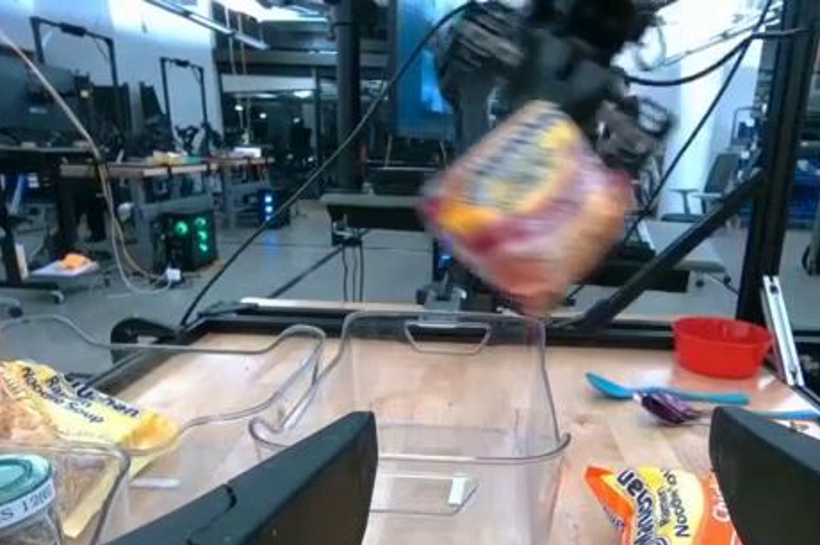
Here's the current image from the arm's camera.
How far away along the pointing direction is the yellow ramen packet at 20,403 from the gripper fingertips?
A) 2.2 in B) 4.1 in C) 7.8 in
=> C
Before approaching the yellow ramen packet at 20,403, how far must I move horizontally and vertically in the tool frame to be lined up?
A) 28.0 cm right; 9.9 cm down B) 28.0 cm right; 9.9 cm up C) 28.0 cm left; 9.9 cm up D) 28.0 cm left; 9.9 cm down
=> D
